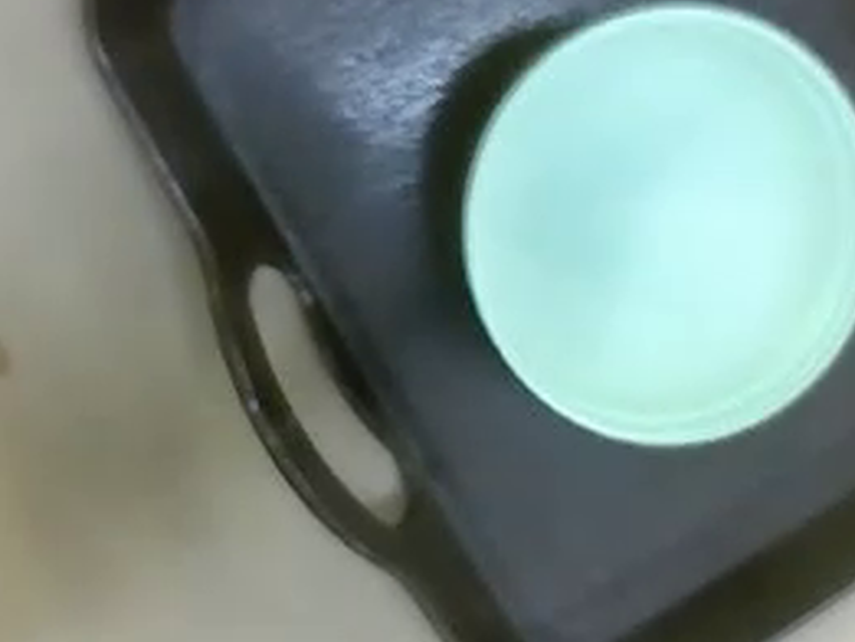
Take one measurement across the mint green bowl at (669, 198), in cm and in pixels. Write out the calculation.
Real span: about 12.2 cm
Edge pixels: (671, 4), (671, 443)
Span in the image = 443 - 4 = 439 px
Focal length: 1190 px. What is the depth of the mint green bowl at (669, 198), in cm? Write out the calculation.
Distance = focal length * real span / span in the image = 1190 * 12.2 / 439 = 33.1 cm
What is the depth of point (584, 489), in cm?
38.4
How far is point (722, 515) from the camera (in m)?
0.40
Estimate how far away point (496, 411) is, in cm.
36.8
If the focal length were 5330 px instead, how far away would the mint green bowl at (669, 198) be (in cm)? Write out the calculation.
Distance = focal length * real span / span in the image = 5330 * 12.2 / 439 = 148.1 cm
